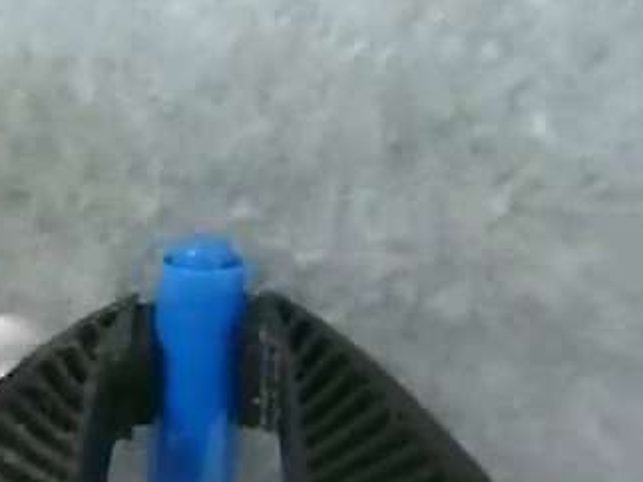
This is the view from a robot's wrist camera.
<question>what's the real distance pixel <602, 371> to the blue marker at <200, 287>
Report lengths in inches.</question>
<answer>2.2 inches</answer>
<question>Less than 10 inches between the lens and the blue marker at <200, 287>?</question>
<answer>yes</answer>
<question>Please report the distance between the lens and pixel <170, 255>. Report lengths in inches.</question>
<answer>4.7 inches</answer>
